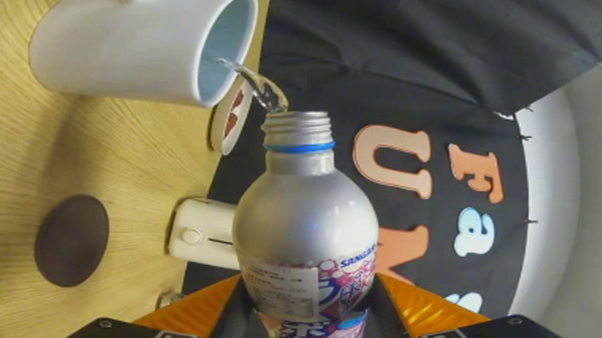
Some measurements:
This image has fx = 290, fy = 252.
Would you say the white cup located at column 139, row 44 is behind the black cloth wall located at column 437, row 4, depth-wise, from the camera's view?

No

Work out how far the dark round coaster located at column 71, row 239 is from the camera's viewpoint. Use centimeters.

15.8

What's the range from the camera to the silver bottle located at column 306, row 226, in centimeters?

10.0

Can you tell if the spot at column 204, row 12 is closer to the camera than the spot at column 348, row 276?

Yes

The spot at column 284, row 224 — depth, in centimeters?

10.1

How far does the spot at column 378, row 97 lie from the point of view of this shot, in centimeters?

98.6

